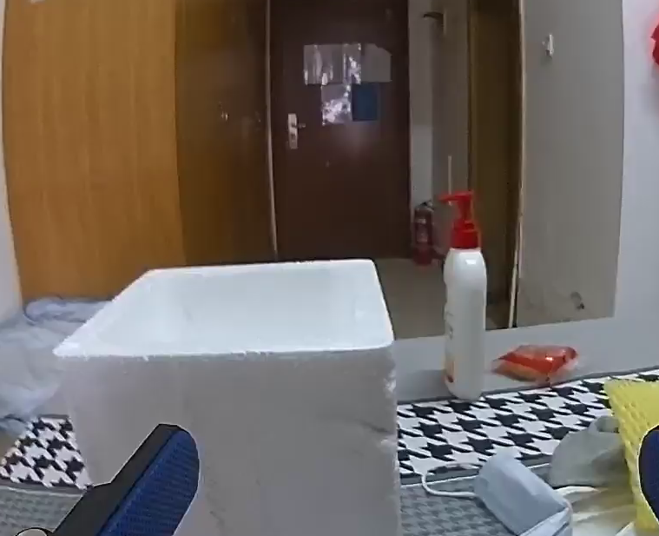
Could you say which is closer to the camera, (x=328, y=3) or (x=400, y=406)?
(x=400, y=406)

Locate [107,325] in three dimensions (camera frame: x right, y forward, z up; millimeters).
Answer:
(-130, 290, -32)

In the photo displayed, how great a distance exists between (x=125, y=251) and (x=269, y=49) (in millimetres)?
2676

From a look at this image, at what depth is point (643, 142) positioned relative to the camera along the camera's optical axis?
1309mm

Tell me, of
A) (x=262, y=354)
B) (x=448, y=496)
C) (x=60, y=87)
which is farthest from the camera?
(x=60, y=87)

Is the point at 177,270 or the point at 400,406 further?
the point at 400,406

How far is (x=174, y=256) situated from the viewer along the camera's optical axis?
1.489 m

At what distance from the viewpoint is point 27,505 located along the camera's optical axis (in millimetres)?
355

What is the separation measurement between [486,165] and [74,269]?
7.118ft

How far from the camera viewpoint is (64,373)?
24.8 centimetres

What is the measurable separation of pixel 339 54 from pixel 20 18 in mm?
2724

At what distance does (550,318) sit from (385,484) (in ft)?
6.089

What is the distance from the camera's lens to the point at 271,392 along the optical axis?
24.7 cm

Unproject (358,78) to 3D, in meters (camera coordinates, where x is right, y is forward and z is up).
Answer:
(0.180, 3.735, 1.378)

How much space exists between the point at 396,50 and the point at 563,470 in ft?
12.408

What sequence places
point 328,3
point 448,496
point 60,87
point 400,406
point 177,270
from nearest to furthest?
point 448,496, point 177,270, point 400,406, point 60,87, point 328,3

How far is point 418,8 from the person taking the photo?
3.602 m

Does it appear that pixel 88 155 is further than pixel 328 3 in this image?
No

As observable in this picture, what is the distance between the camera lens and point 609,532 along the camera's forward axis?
0.937ft

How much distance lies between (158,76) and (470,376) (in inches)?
48.84

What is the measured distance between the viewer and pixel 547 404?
0.466 metres

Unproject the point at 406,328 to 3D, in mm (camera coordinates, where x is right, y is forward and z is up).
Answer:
(387, 2669, -308)

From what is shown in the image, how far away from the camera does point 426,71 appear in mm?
3723
